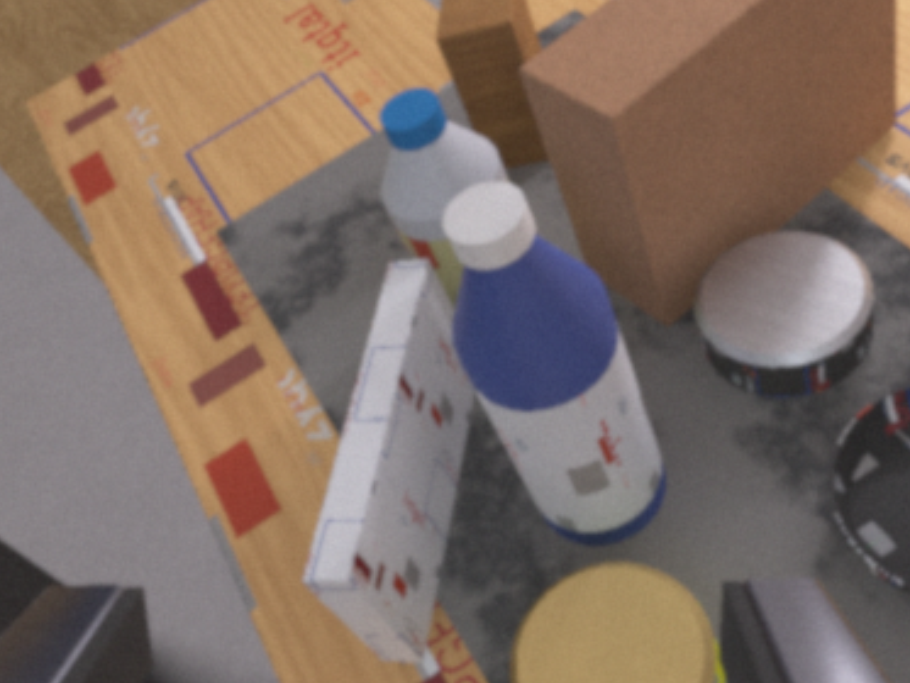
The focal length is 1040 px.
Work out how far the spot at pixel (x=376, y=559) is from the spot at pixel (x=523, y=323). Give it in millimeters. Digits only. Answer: 131
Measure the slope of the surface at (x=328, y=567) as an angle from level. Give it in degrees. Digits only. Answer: 1
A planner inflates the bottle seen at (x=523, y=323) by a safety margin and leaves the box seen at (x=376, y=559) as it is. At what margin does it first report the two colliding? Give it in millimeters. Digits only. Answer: 44
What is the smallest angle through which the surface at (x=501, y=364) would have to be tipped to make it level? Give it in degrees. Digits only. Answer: 64
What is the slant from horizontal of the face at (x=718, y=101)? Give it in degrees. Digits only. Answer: 90
